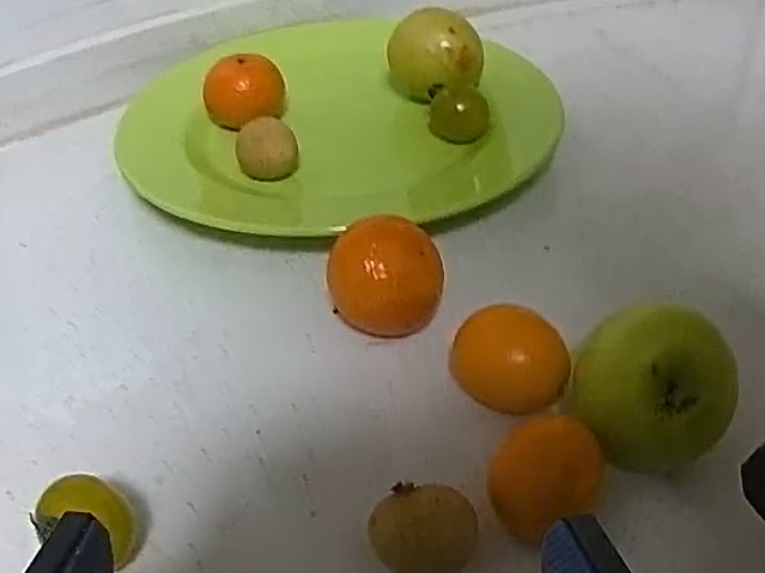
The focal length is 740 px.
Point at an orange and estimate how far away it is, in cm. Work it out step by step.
Pixel: (384, 268)
Edge pixels: (384, 215), (384, 336)
Apparent size = 336 − 215 = 121 px
Physical size ≈ 4.1 cm
Distance = focal length × physical size ÷ apparent size = 740 × 4.1 ÷ 121 = 25.1 cm
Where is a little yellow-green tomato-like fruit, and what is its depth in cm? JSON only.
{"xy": [79, 489], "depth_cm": 19.3}
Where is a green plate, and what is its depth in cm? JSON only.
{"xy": [371, 154], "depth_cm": 34.1}
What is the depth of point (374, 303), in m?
0.240
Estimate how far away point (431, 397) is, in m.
0.239
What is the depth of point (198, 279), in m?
0.293
